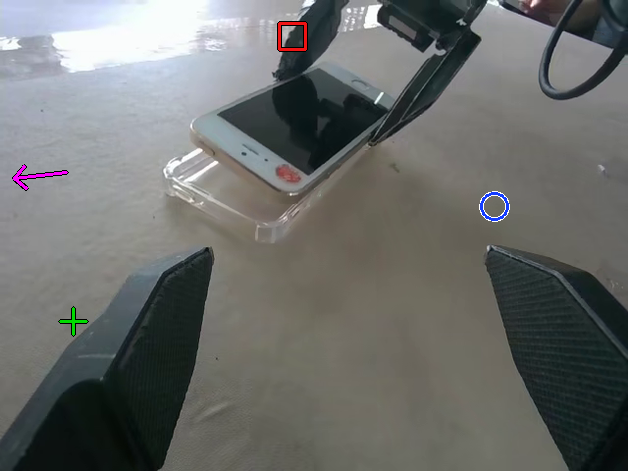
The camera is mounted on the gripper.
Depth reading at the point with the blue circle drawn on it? ~20.2 centimetres.
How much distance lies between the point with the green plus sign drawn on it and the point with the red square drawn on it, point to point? ~17.4 centimetres.
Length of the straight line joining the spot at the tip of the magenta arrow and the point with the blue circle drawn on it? ~21.8 centimetres.
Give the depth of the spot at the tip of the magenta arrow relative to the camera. ~15.0 centimetres.
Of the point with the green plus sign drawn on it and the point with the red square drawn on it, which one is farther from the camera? The point with the red square drawn on it.
